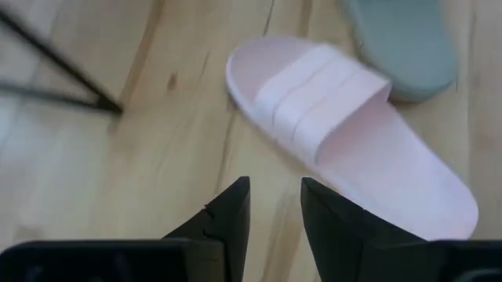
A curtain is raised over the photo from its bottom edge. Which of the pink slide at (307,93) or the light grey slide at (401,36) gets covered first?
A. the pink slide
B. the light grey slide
A.
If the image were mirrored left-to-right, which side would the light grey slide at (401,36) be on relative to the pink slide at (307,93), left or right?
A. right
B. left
B.
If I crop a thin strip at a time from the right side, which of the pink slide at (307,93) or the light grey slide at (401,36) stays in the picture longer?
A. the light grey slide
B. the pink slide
B.
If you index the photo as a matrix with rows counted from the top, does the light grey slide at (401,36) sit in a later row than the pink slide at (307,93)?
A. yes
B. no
B.
